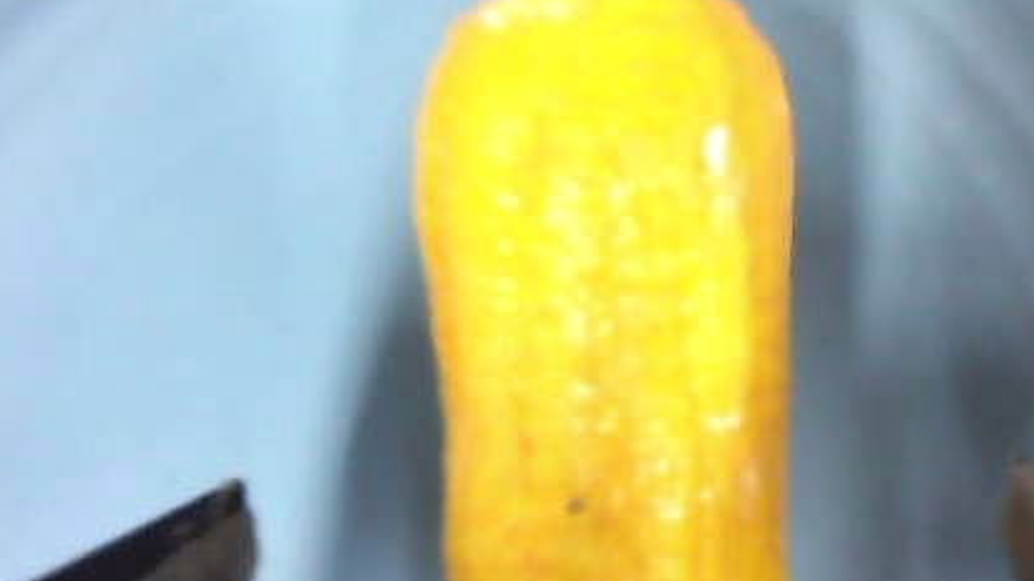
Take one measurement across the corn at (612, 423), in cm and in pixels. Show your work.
True span ≈ 3.5 cm
Edge pixels: (446, 427), (786, 419)
Span in pixels = sqrt((786 - 446)^2 + (427 - 419)^2) = 340 px
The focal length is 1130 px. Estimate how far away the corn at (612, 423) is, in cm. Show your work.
Depth = focal length * true span / span in pixels = 1130 * 3.5 / 340 = 11.6 cm
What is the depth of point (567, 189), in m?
0.111
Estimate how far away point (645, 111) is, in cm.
11.0
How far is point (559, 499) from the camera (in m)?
0.112
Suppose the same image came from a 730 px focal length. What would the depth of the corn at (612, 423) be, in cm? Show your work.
Depth = focal length * true span / span in pixels = 730 * 3.5 / 340 = 7.5 cm
